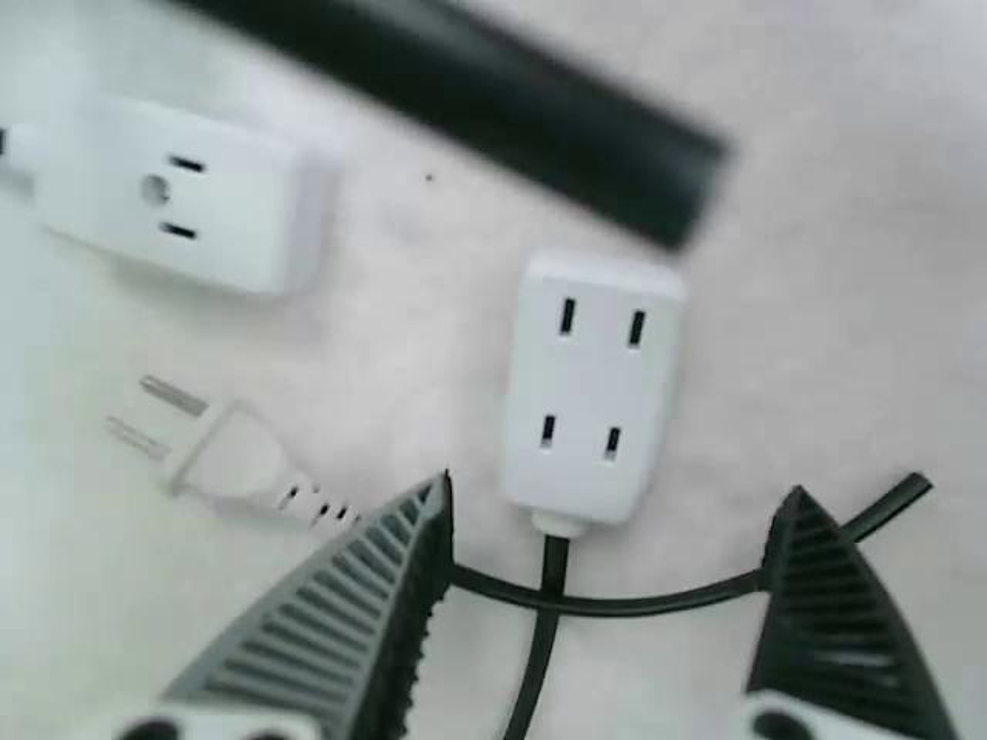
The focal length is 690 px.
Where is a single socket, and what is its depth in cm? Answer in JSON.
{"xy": [170, 193], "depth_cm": 12.8}
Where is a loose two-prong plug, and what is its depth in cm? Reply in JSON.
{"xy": [233, 454], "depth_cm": 14.6}
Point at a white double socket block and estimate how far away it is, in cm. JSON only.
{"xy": [594, 386], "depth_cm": 12.7}
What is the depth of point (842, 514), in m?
0.15
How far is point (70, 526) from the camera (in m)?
0.17
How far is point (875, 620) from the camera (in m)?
0.09
